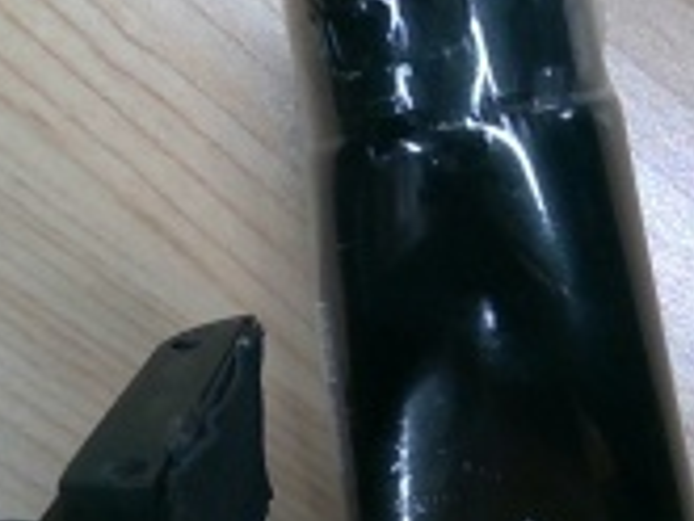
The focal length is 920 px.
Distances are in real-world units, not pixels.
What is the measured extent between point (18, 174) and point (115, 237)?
17 millimetres

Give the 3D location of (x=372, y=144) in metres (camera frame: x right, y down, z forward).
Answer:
(0.003, -0.013, 0.109)

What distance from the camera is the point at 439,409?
0.106 m

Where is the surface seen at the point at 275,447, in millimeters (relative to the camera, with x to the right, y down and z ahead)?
(-11, 29, 138)

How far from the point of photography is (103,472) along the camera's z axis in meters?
0.070

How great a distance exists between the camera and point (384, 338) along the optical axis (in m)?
0.109

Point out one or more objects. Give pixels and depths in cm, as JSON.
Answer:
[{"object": "black tube", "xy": [506, 397], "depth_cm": 10.4}]

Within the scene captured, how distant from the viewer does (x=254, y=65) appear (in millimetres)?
142

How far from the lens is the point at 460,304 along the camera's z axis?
0.105 metres

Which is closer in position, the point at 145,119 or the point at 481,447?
the point at 481,447

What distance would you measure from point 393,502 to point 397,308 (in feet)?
0.076

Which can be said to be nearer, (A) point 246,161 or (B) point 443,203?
(B) point 443,203

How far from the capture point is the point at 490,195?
0.105 metres

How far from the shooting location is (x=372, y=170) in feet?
0.357

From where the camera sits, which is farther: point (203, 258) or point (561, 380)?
point (203, 258)

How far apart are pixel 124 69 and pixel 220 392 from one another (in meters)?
0.074

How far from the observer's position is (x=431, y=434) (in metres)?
0.106
